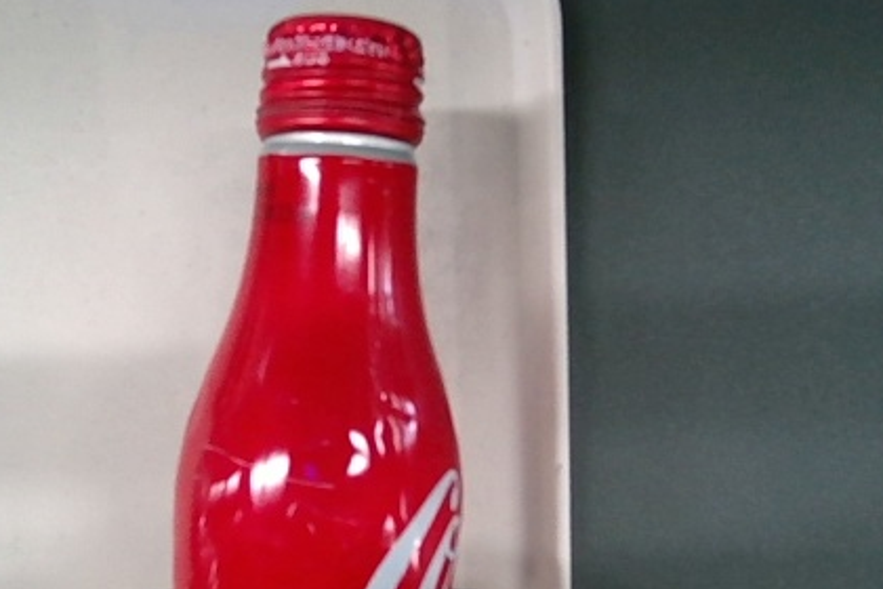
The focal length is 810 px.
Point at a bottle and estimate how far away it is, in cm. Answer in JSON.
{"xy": [316, 499], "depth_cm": 12.0}
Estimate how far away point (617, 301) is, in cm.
19.9
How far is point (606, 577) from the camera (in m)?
0.205
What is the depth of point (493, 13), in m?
0.194
